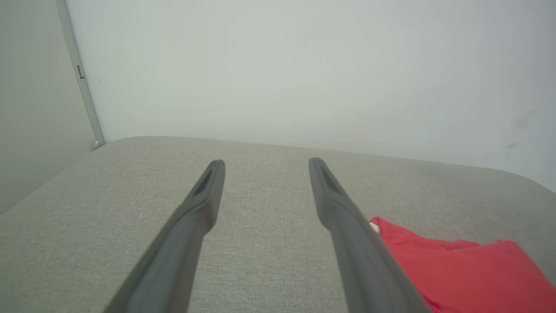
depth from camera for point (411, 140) Approx. 69.8 centimetres
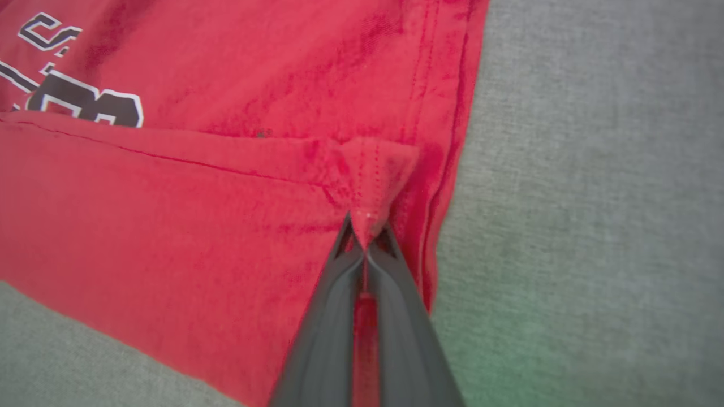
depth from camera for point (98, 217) Approx. 12.3 centimetres
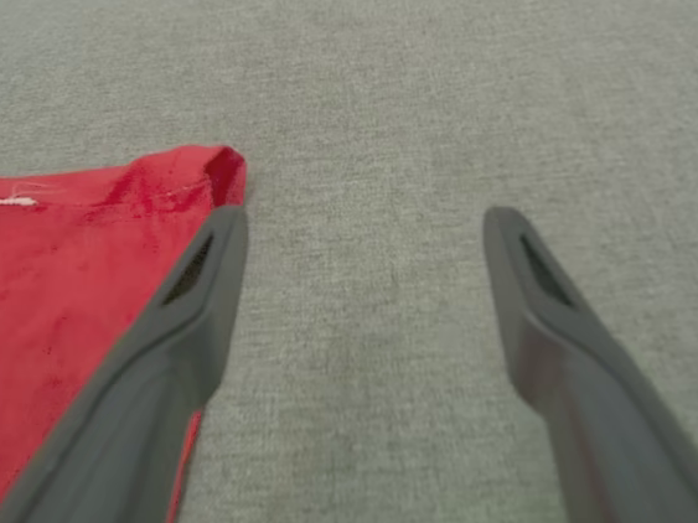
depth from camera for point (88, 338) Approx. 16.5 centimetres
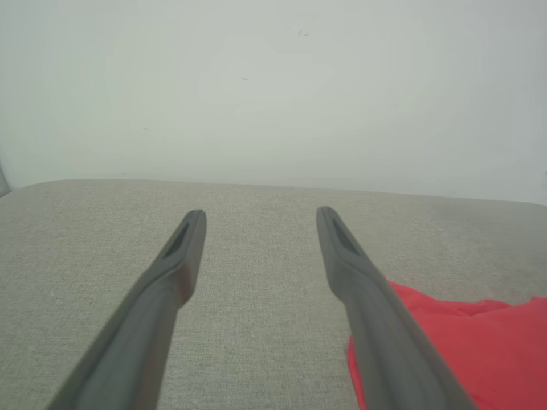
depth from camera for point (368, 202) Approx. 47.4 centimetres
